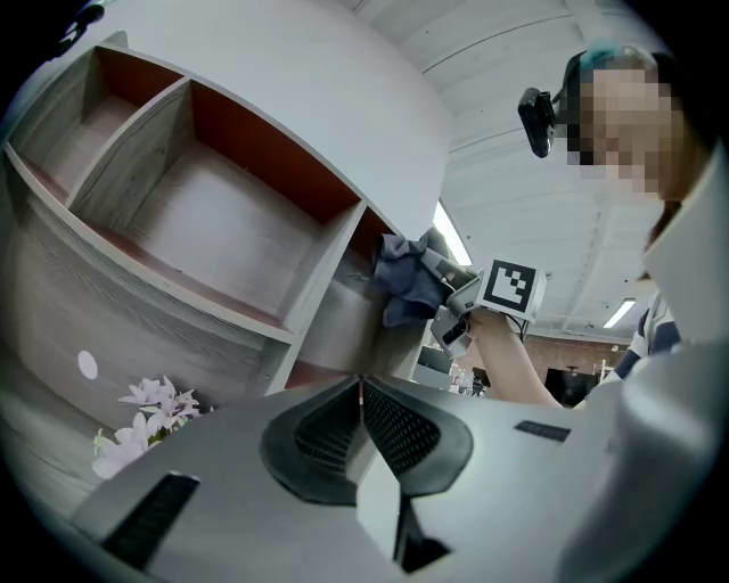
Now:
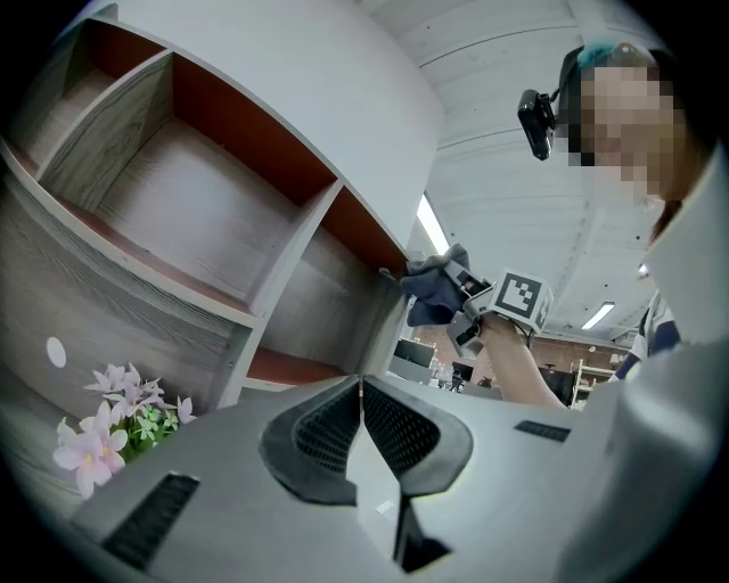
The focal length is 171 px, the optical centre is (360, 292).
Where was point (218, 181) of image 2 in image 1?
[244, 203]
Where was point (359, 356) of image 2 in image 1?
[384, 366]
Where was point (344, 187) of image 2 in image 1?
[368, 207]
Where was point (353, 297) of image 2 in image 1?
[376, 308]
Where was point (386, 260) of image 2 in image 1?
hidden
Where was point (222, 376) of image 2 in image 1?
[257, 387]
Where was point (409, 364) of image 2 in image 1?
[429, 371]
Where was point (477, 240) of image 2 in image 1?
[493, 242]
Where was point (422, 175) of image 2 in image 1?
[435, 183]
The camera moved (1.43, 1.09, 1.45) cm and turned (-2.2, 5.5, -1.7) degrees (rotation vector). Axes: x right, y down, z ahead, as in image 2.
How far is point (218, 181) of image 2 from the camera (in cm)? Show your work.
Match in image 1: (244, 203)
Lens distortion: too large to triangulate
Depth by eye ≈ 19.8 cm
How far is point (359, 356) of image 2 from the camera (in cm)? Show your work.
Match in image 1: (384, 366)
Lens distortion: small
With the camera's turn undone = (384, 366) rotated by (2.2, -5.5, 1.7) degrees = (365, 358)
Parallax in x = 365 - 359 = 6 px, too small to triangulate
Depth by eye ≈ 37.5 cm
